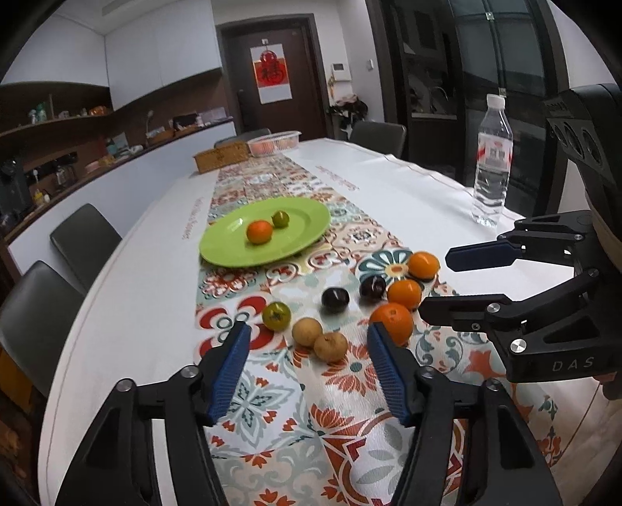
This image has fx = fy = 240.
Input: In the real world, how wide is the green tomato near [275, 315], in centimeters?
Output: 2.7 centimeters
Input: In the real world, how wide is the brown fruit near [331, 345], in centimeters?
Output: 2.8 centimeters
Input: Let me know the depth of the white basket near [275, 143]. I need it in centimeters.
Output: 98.1 centimeters
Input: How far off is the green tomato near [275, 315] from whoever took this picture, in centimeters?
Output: 21.9 centimeters
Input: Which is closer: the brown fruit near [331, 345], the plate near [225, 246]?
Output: The brown fruit
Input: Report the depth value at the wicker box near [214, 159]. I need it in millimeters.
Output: 971 millimeters
